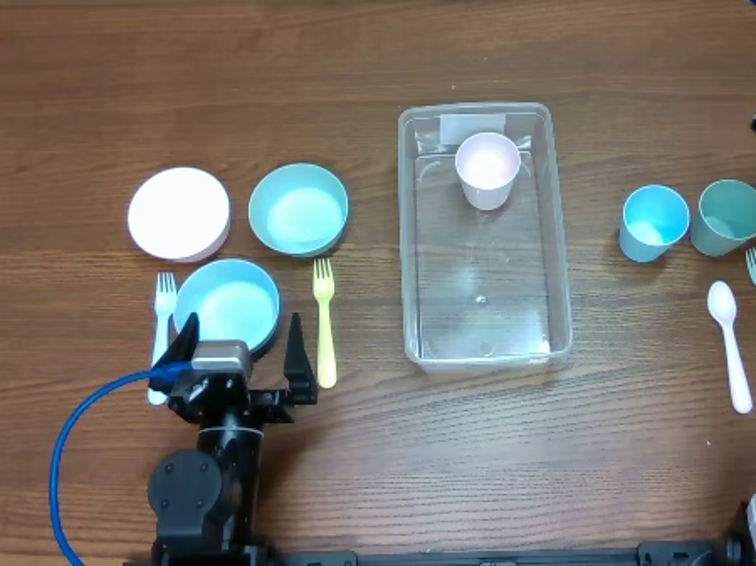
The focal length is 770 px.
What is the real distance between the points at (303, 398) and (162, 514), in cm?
18.6
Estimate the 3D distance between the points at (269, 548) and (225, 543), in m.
0.104
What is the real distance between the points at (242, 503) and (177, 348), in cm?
15.8
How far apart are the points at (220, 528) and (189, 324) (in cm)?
20.6
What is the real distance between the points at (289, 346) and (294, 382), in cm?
3.3
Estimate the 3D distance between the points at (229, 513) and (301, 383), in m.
0.134
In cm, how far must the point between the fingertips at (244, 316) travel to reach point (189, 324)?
5.2
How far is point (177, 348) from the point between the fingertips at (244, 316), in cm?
7.0
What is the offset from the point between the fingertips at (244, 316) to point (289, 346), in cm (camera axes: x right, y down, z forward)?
5.3, 2.6, -3.8
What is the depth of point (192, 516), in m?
0.576
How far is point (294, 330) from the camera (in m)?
0.732
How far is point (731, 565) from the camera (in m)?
0.704
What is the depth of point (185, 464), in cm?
59.3
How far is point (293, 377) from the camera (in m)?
0.699
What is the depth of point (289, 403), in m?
0.731
